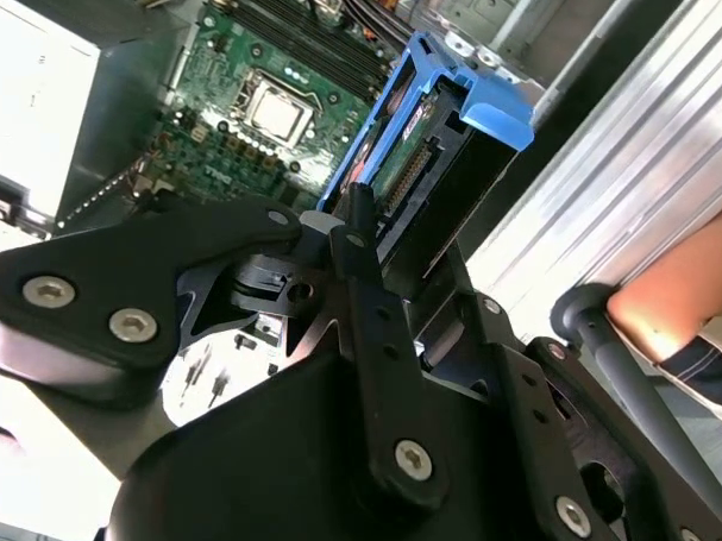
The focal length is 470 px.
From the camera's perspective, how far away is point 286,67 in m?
0.400

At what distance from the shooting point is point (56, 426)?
6.3 cm

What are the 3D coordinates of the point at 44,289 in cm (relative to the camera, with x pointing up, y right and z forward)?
(-0.3, -4.5, 6.7)

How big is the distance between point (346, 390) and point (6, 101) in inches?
12.79

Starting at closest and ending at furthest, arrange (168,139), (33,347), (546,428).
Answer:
(33,347) < (546,428) < (168,139)

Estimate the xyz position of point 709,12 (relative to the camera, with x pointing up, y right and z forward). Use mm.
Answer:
(214, 289, 382)

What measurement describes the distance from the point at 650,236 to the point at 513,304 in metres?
0.159

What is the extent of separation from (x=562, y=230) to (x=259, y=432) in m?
0.485

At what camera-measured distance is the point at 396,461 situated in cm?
6.4

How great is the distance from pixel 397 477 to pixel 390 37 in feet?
1.065

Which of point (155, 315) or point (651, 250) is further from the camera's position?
point (651, 250)

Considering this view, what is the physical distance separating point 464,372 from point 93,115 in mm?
302

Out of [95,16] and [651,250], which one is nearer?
[95,16]

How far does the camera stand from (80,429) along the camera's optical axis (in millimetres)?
63

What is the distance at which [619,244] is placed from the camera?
49.6 cm

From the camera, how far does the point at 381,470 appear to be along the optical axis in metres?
0.062

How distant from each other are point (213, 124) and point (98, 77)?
0.150m

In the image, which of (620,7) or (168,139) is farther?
(168,139)

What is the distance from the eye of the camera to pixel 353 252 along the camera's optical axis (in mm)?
111

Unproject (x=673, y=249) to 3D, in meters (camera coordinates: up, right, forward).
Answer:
(0.023, 0.330, 0.489)

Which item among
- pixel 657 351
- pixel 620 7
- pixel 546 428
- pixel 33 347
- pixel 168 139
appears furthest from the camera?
pixel 657 351

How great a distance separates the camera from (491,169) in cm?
13.1

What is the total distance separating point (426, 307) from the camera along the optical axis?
0.138 m
